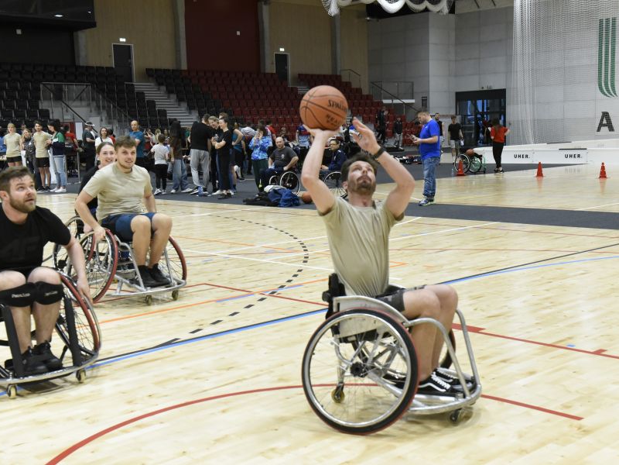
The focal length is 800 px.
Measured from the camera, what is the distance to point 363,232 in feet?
11.0

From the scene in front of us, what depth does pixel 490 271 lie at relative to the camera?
647cm

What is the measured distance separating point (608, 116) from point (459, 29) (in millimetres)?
8469

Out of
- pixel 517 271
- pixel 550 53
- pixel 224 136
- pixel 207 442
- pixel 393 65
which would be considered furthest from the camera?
pixel 393 65

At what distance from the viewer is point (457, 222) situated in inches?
390

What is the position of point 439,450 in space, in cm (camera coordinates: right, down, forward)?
(47, 80, 291)

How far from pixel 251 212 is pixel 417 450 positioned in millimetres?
9118

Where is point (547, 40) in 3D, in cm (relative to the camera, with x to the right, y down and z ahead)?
(777, -626, 2591)

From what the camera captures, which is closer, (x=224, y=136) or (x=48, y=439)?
(x=48, y=439)

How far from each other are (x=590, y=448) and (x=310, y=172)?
4.87 feet

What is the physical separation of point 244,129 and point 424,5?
257 inches

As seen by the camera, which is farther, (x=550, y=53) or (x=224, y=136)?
(x=550, y=53)

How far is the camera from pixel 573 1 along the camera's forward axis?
25.3m

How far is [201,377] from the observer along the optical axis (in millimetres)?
3908

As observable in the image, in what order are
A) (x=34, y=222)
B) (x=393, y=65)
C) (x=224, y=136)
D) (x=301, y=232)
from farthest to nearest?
(x=393, y=65) → (x=224, y=136) → (x=301, y=232) → (x=34, y=222)

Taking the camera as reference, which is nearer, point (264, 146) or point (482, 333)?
point (482, 333)

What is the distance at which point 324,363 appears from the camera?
4.02m

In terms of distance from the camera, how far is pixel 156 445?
3.05 meters

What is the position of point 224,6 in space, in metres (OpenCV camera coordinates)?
(-3.17, -8.45, 29.81)

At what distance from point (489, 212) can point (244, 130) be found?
801 cm

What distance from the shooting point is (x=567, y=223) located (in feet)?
30.9

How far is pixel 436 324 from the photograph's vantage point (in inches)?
121

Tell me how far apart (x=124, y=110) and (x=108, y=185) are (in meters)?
19.2
